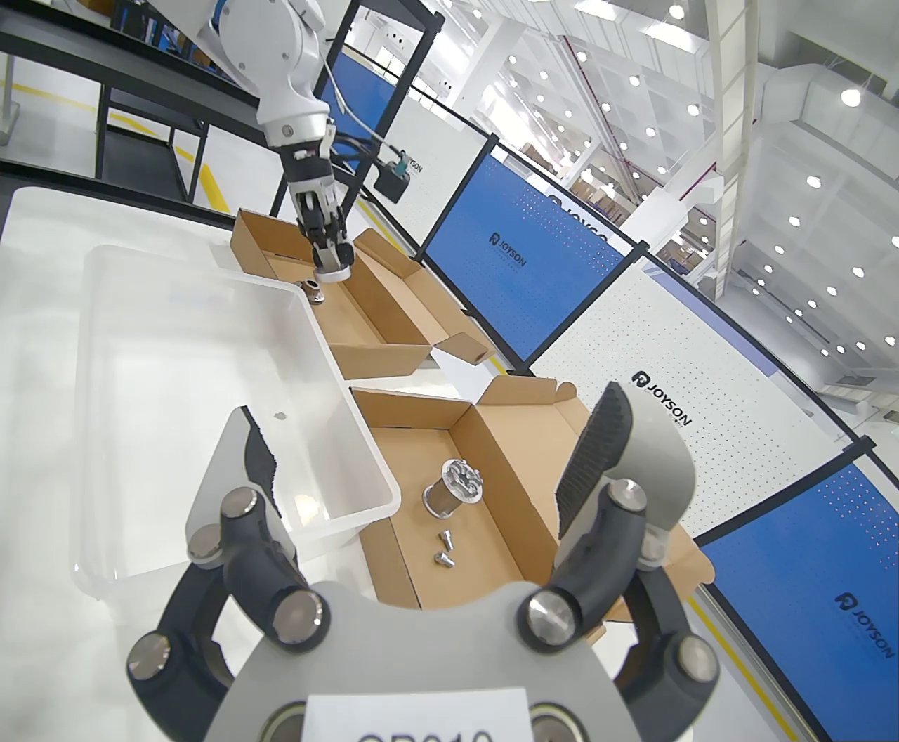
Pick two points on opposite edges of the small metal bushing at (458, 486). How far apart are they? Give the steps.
Actual size ~ 6.7 cm
Opposite edges: (436, 517), (472, 468)
Size in the image = sqrt((472 - 436)**2 + (517 - 468)**2) = 61 px
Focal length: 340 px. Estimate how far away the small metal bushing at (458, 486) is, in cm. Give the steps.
Distance = focal length * actual size / size in the image = 340 * 6.7 / 61 = 37.3 cm
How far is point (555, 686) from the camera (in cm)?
4.8
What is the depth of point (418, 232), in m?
3.607
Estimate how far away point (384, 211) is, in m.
3.853
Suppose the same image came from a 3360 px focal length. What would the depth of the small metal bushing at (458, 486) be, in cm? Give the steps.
Distance = focal length * actual size / size in the image = 3360 * 6.7 / 61 = 369.0 cm
